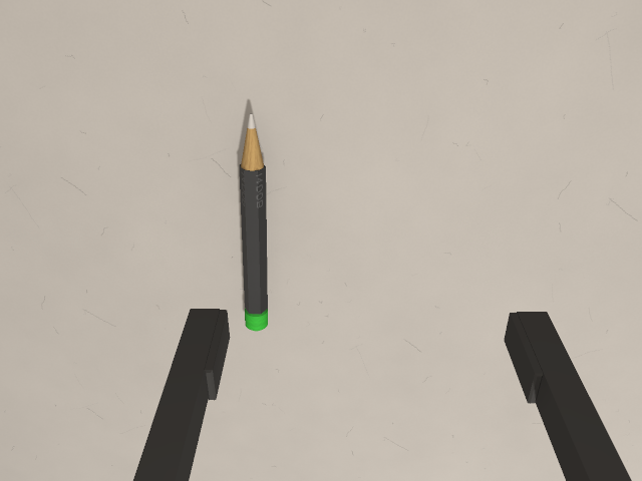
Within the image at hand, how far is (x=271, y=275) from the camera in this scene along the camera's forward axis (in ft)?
0.879

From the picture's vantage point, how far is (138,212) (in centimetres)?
25.4

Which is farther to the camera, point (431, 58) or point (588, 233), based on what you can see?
point (588, 233)

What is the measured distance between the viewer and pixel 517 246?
9.99 inches

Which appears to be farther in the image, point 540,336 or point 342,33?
point 342,33

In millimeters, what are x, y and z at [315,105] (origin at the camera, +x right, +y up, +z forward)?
(-2, 52, 225)

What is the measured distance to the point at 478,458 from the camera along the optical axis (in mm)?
327

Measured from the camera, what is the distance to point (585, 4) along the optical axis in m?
0.202

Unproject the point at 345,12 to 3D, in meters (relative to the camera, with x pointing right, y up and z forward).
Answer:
(0.009, 0.080, 0.207)

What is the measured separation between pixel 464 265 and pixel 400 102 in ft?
0.264

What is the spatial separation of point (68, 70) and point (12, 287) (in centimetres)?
11.5

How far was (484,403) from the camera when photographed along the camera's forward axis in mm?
305

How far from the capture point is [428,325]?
0.279m

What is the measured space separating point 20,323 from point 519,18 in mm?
261

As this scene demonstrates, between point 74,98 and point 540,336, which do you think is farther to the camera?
point 74,98

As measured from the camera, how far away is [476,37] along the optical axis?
20.9cm

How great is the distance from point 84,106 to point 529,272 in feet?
0.649

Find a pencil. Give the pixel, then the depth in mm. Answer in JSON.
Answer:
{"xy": [254, 230], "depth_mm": 244}
